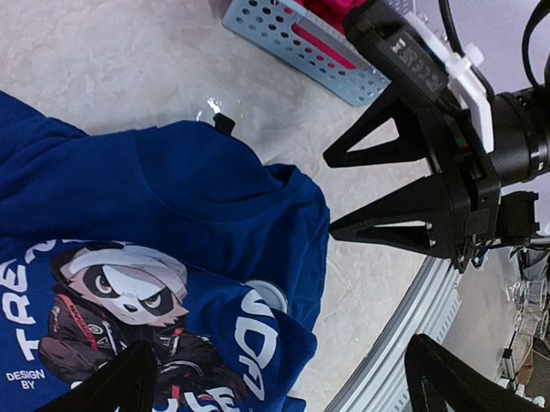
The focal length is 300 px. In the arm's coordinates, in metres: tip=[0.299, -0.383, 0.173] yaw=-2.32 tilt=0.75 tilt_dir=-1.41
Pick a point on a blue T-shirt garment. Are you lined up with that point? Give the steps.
Blue T-shirt garment: at (180, 190)
Going straight down, the gripper lands at: (206, 312)
Error right in the image ≈ -0.002 m
Error up in the image ≈ 0.079 m
Image right, in the arm's axes = (cos(yaw), sin(yaw)) = (cos(-2.32), sin(-2.32)) = (-0.681, -0.732)
Image up, in the arm's axes = (-sin(yaw), cos(yaw)) = (0.732, -0.681)
Move = error right × image right + error up × image up = -0.002 × (-0.681, -0.732) + 0.079 × (0.732, -0.681) = (0.059, -0.052) m
New position = tip + move = (0.299, -0.383) + (0.059, -0.052) = (0.358, -0.435) m
Length of the move = √(0.059² + (-0.052)²) = 0.079 m
Lined up (within 0.02 m)? 0.079 ≥ 0.02, so no
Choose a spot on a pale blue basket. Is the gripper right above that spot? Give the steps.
Pale blue basket: at (264, 21)
Going straight down, the gripper lands at: (206, 312)
Error right in the image ≈ 0.053 m
Error up in the image ≈ 0.243 m
Image right, in the arm's axes = (cos(yaw), sin(yaw)) = (cos(-2.32), sin(-2.32)) = (-0.681, -0.732)
Image up, in the arm's axes = (-sin(yaw), cos(yaw)) = (0.732, -0.681)
Move = error right × image right + error up × image up = 0.053 × (-0.681, -0.732) + 0.243 × (0.732, -0.681) = (0.142, -0.204) m
New position = tip + move = (0.299, -0.383) + (0.142, -0.204) = (0.441, -0.587) m
Length of the move = √(0.142² + (-0.204)²) = 0.249 m
Lined up (within 0.02 m)? 0.249 ≥ 0.02, so no
